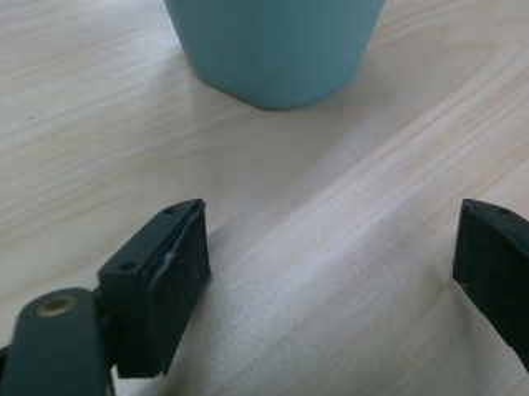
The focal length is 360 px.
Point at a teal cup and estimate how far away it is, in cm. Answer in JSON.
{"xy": [274, 50], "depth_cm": 10.7}
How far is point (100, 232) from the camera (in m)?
0.11
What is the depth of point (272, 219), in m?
0.11
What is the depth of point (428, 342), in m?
0.10
